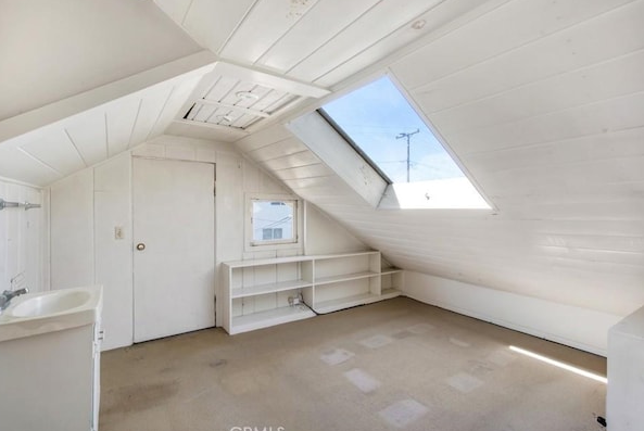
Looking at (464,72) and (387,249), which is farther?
(387,249)

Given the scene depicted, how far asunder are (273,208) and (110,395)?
2.29 metres

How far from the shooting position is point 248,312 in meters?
3.59

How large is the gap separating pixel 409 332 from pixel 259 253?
1927mm

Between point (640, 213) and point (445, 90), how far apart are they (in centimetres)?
121

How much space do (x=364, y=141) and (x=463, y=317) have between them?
2597 millimetres

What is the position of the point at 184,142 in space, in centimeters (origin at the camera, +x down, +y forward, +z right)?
(-76, 312, -144)

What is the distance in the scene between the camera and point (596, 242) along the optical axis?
6.39 ft

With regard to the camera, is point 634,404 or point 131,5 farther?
point 634,404

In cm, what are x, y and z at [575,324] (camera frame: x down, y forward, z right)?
(104, 293, 242)

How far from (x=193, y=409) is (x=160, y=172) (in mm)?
2151

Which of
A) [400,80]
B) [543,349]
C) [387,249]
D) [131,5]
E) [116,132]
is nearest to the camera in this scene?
[131,5]

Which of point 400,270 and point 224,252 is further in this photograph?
point 400,270

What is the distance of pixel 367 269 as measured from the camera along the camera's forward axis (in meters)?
4.61

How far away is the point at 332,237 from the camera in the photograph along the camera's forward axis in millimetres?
4218

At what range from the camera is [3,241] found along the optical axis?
1.57 meters

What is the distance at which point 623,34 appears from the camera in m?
0.93

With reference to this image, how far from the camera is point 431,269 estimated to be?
4.04 meters

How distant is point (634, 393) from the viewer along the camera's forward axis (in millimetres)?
1499

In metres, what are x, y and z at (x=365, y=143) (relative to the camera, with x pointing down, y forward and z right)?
(-0.64, 2.66, 0.38)

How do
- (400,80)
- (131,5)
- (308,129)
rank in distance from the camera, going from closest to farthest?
(131,5) → (400,80) → (308,129)

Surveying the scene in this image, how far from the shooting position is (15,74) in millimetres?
1019

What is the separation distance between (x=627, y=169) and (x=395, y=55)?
3.81 ft
